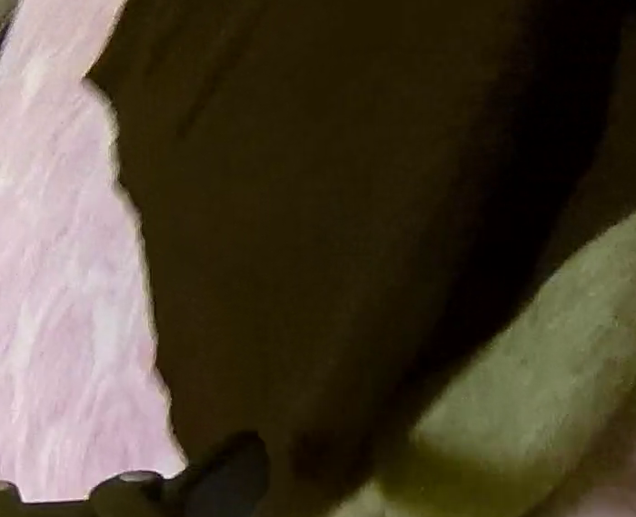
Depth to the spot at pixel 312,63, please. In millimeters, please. About 256 mm.
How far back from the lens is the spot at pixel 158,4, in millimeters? Looks like 407 mm.
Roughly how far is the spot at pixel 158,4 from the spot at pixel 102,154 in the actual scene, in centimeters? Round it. 11 cm or so.
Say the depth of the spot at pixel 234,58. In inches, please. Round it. The camera is 12 in from the spot at pixel 234,58.
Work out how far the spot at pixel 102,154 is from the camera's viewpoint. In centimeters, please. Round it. I'd say 46 cm.
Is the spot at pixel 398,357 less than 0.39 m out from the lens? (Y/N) Y
